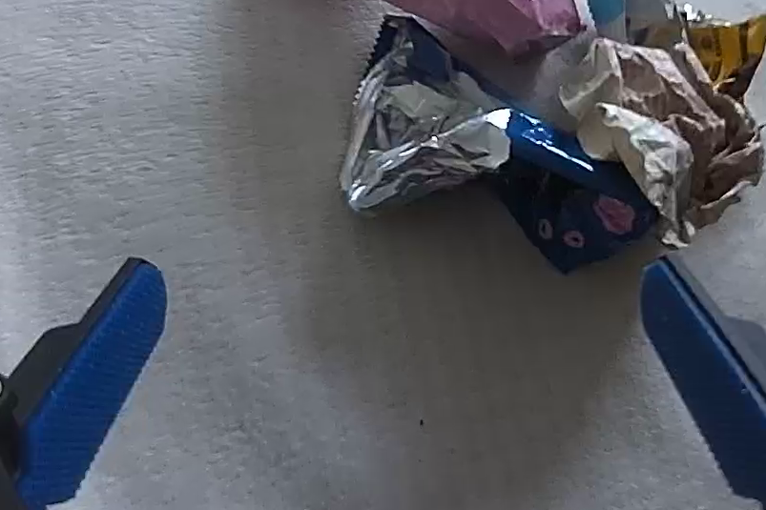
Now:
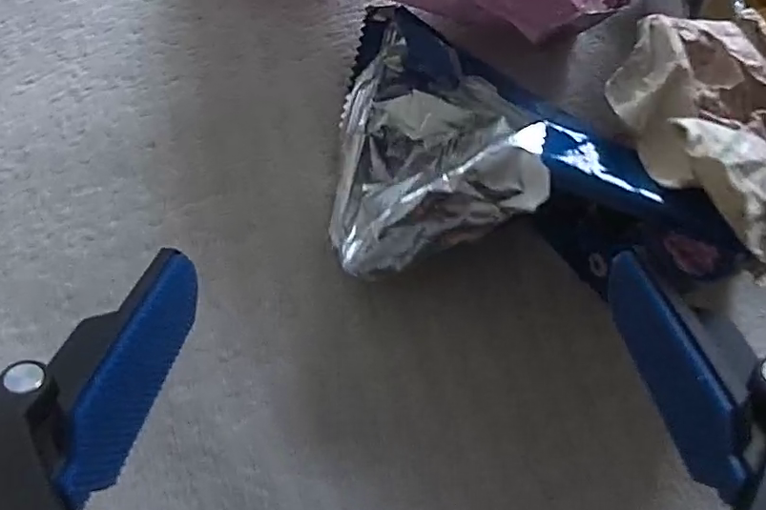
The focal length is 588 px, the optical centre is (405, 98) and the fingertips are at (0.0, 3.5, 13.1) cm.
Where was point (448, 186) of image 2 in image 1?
[435, 144]
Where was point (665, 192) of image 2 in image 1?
[594, 162]
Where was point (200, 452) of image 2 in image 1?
[218, 345]
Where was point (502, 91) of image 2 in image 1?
[482, 86]
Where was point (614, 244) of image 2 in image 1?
[561, 210]
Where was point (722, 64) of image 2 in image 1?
[649, 78]
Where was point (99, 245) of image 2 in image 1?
[154, 175]
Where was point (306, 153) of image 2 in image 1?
[327, 122]
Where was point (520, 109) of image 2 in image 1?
[494, 100]
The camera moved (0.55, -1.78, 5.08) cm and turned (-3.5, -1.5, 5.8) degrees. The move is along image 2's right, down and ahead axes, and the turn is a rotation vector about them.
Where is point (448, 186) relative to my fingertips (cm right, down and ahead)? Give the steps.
In image 1: (435, 144)
Lens distortion: small
Corrected for the turn = (435, 144) rotated by (3.5, 1.5, -5.8) degrees = (453, 104)
Parallax in y = 104 - 186 = -82 px
Pixels from centre = 104 - 98 = 6 px
Depth = (focal length * move down - pixels from centre * move ahead) / parallax = (588 * (-1.78) - 6 * 5.08) / (-82) = (-1046.64 - 30.48) / (-82) = -1077.12 / (-82) = 13.1 cm
Right of the camera = (x - centre x) * depth / focal length = (448 - 405) * 13.1 / 588 = 1.0 cm
Down from the camera = (y - centre y) * depth / focal length = (186 - 98) * 13.1 / 588 = 2.0 cm
From the fingertips = (right, down, depth) - fingertips = (1.0, 2.0, 13.1) - (0.0, 3.5, 13.1) = (1.0, -1.5, 0.0) cm
Would the fingertips close on that exact spot? maybe
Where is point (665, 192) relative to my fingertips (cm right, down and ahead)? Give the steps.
In image 1: (594, 162)
Lens distortion: significant, but it mostly cancels in the depth
Corrected for the turn = (594, 162) rotated by (3.5, 1.5, -5.8) degrees = (614, 106)
Parallax in y = 106 - 192 = -86 px
Pixels from centre = 106 - 98 = 8 px
Depth = (focal length * move down - pixels from centre * move ahead) / parallax = (588 * (-1.78) - 8 * 5.08) / (-86) = (-1046.64 - 40.64) / (-86) = -1087.28 / (-86) = 12.6 cm
Right of the camera: about 6.1 cm
Down from the camera: about 2.2 cm
From the fingertips = (right, down, depth) - fingertips = (6.1, 2.2, 12.6) - (0.0, 3.5, 13.1) = (6.1, -1.3, -0.5) cm
Would the fingertips close on that exact spot? no
